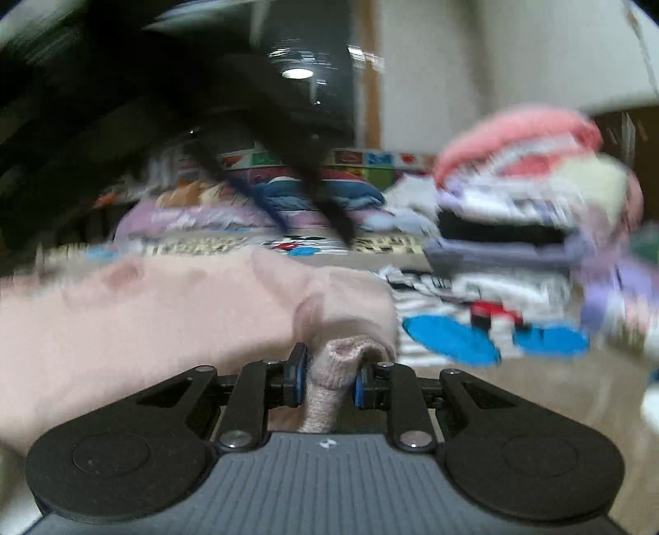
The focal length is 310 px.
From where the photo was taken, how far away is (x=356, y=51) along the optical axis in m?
1.62

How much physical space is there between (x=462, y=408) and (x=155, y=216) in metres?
1.68

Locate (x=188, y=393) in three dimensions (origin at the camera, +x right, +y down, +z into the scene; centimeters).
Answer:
(-3.7, 3.1, 7.2)

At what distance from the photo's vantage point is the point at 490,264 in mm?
417

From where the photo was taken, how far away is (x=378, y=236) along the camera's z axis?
3.186ft

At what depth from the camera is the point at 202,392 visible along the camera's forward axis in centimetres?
7.5

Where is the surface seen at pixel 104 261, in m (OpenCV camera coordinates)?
(-0.597, -0.044, 0.667)

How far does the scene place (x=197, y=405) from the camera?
6.9 cm

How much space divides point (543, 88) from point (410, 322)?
1.56 m

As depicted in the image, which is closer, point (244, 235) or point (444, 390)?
point (444, 390)

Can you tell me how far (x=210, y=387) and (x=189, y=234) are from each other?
1206mm

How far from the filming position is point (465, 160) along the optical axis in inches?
32.06

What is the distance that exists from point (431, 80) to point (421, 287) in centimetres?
183.6

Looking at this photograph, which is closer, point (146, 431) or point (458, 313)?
point (146, 431)

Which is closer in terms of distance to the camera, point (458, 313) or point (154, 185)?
point (458, 313)

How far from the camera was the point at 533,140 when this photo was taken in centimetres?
68.3

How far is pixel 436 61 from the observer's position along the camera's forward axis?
1.56 metres

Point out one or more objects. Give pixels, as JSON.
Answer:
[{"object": "pale pink garment", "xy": [144, 313]}]
